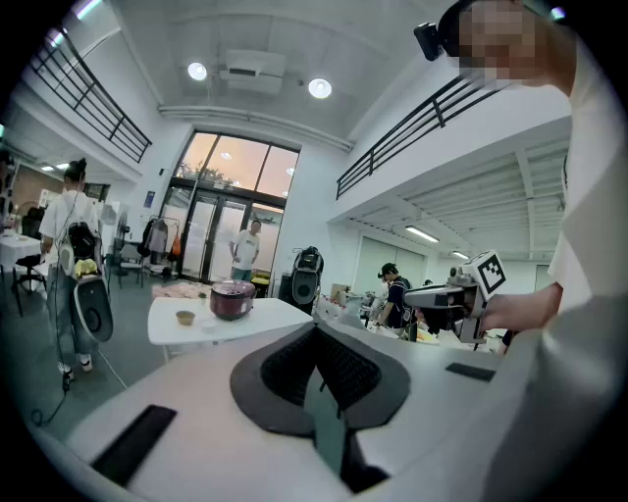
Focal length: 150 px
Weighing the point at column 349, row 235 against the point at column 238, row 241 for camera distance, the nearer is the point at column 238, row 241.
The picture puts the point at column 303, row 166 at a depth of thirteen feet.
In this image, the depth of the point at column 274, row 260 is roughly twelve feet.
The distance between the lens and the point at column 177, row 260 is ten feet.
